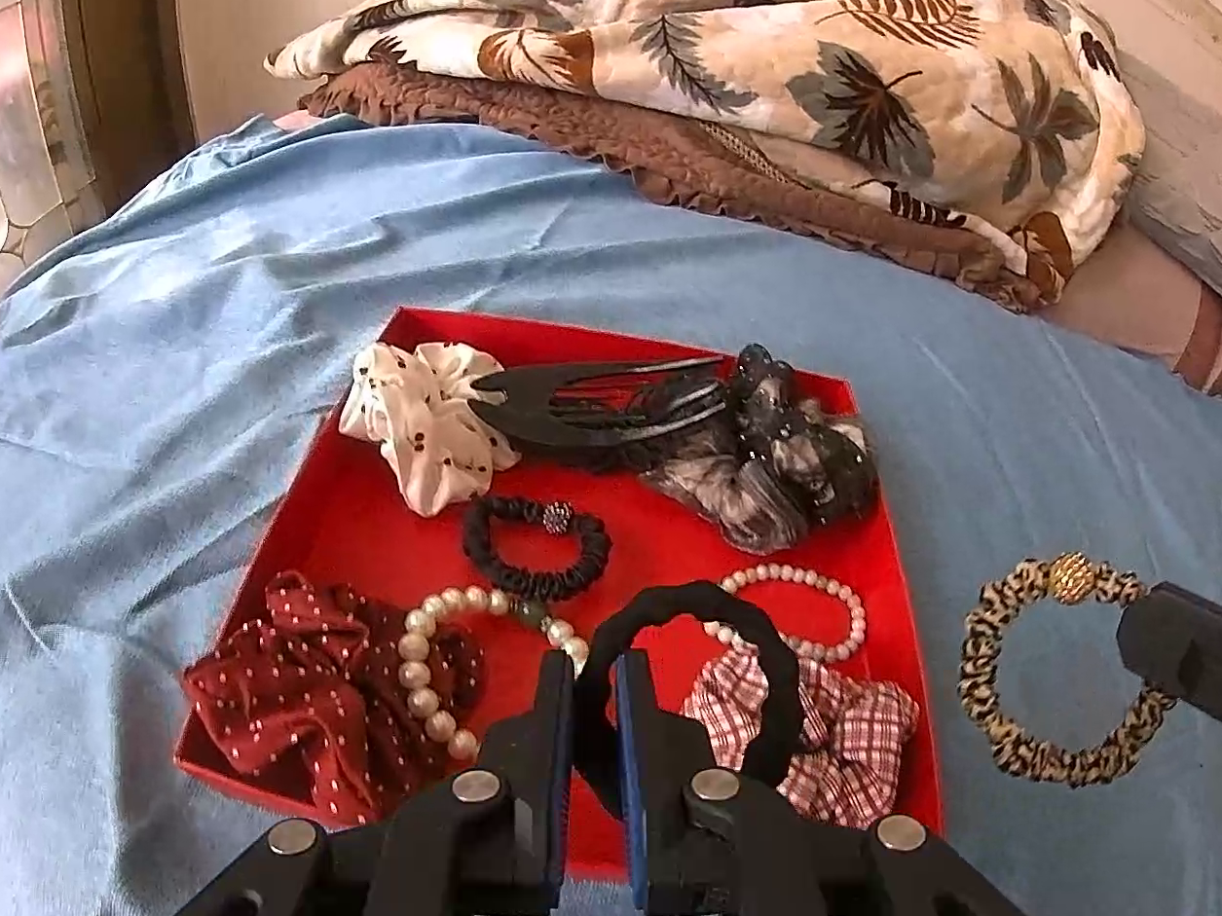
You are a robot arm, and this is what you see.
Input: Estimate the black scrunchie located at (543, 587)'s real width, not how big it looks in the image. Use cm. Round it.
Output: 5
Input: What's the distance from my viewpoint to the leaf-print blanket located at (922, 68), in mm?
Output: 350
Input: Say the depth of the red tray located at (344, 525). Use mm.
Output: 228
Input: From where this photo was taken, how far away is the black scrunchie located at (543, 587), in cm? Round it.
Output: 21
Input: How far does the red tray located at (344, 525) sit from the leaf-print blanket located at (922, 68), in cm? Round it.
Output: 56
